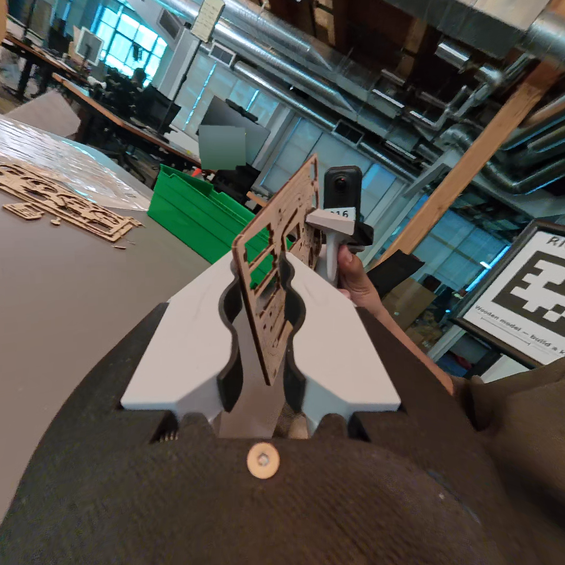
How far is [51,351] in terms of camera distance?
0.610 ft

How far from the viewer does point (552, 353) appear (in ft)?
1.919

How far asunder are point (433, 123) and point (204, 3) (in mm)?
3104

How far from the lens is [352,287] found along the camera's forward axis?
0.299 meters

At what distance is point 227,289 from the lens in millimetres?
100

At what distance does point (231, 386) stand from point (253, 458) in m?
0.023

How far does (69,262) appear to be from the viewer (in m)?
0.272

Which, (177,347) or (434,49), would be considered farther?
(434,49)

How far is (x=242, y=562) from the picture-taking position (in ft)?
0.131

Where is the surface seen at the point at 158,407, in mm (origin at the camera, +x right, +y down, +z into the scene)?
(-29, 29, 62)

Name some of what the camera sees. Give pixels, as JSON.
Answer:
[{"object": "wooden sheet", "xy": [256, 238]}]

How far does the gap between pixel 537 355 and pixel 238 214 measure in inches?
28.58

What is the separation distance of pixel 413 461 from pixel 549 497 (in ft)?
0.790

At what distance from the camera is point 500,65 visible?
2427 millimetres

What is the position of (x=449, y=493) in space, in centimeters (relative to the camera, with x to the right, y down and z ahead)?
(3.0, 3.8, 5.2)

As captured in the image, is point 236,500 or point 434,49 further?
point 434,49

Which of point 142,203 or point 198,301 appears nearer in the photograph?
point 198,301

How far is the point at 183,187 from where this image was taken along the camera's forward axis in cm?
48.4
